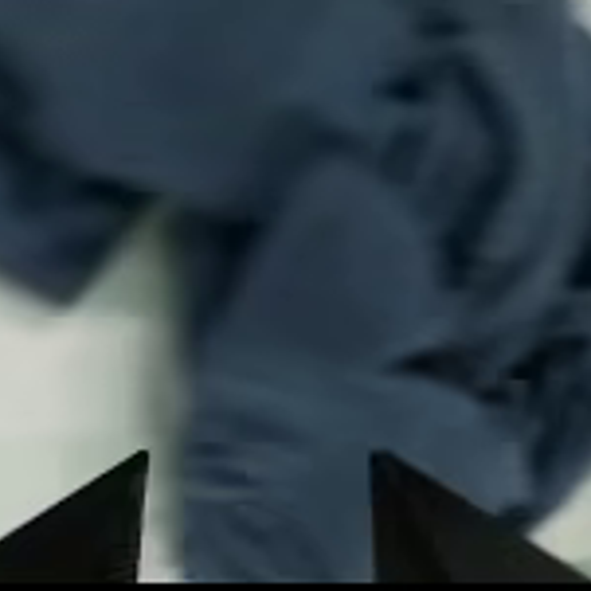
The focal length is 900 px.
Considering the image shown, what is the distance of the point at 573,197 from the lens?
38.3 cm

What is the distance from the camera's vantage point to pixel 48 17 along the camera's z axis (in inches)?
12.04

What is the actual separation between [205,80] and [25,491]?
165 mm

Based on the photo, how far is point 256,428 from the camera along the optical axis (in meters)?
0.338

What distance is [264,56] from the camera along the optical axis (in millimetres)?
326

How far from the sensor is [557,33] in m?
0.380

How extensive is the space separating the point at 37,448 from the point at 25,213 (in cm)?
8.7

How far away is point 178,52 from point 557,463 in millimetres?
241

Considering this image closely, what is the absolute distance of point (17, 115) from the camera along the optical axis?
30.6 cm

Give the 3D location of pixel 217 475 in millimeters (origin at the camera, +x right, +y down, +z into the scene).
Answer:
(-30, 69, 341)

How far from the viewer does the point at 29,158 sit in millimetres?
311

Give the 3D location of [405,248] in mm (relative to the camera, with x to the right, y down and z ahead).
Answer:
(41, -18, 340)

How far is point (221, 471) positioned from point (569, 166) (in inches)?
7.50

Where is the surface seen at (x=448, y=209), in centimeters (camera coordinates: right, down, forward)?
(6.1, -3.4, 36.1)

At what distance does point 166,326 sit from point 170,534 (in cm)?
8.3

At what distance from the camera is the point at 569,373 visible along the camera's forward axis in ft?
1.314

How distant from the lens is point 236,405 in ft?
1.098

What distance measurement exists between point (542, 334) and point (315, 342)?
0.109m
